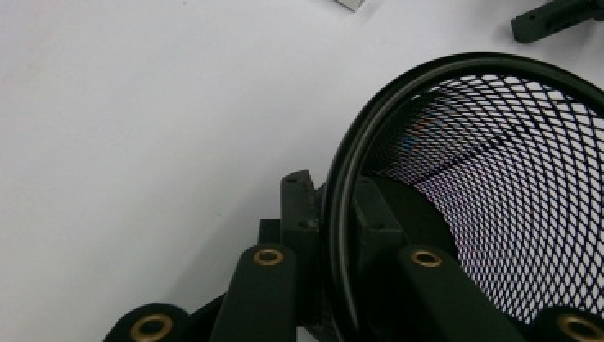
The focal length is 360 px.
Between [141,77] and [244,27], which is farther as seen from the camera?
[244,27]

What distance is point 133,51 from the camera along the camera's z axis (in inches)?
8.52

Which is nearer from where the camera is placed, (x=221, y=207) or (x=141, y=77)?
(x=221, y=207)

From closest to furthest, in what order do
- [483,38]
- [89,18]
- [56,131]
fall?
[56,131], [89,18], [483,38]

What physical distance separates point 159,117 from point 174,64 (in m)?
0.037

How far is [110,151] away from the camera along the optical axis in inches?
7.48

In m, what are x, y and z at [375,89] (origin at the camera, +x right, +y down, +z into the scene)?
(0.046, -0.051, 0.225)

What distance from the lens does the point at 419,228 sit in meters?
0.182

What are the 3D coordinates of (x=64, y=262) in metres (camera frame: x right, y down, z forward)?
(-0.114, 0.044, 0.166)

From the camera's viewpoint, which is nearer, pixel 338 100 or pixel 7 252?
pixel 7 252

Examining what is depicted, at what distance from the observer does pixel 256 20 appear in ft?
0.774

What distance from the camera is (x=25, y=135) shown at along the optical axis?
0.189m

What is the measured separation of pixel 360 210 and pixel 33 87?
0.693 feet

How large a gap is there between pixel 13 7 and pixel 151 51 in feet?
0.306

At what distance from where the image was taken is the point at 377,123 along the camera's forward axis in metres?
0.090

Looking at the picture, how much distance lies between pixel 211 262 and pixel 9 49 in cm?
17.9

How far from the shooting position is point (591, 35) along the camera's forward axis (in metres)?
0.262

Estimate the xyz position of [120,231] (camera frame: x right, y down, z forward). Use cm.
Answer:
(-9.1, 3.0, 17.4)

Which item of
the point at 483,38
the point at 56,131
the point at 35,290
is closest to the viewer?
the point at 35,290

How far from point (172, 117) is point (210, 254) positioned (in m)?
0.083

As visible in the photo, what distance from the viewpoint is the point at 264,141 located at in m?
0.202

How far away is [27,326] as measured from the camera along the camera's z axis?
154mm

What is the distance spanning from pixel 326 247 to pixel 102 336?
0.442 ft
